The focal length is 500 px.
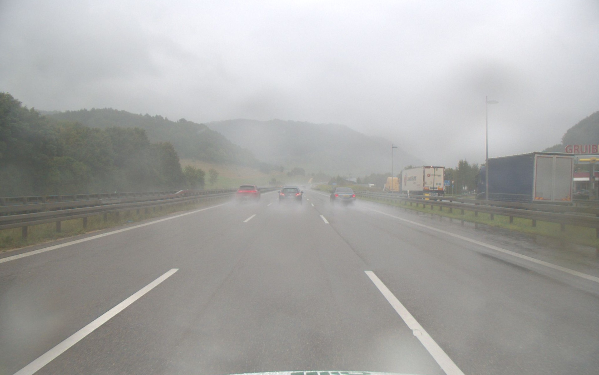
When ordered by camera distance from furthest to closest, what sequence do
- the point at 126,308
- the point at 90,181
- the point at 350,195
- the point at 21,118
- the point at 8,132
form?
the point at 90,181, the point at 21,118, the point at 8,132, the point at 350,195, the point at 126,308

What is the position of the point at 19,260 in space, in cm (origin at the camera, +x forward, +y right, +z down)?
(1020, -578, 146)

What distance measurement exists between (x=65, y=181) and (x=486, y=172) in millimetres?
53216

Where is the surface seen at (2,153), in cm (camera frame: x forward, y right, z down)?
(5030, -3011, -292)

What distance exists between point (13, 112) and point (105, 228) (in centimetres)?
4355

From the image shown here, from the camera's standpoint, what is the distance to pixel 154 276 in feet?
28.0

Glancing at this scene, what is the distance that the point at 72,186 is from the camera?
66306 millimetres

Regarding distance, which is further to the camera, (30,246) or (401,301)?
(30,246)

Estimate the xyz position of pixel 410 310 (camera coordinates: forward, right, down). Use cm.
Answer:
(625, 132, 148)

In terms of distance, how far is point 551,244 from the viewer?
31994mm

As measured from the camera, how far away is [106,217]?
19.6m

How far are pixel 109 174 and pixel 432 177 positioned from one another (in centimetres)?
5002

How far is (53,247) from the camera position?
12072 millimetres

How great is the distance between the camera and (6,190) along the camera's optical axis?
51992 mm

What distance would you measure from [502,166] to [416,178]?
25133mm

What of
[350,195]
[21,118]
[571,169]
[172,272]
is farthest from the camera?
[21,118]

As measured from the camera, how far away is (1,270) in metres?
9.03

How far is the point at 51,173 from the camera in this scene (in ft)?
209

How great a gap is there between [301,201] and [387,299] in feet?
97.9

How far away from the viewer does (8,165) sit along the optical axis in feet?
175

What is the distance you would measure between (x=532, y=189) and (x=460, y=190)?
29.1 m

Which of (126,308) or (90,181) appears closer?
(126,308)

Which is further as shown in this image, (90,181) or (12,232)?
(90,181)
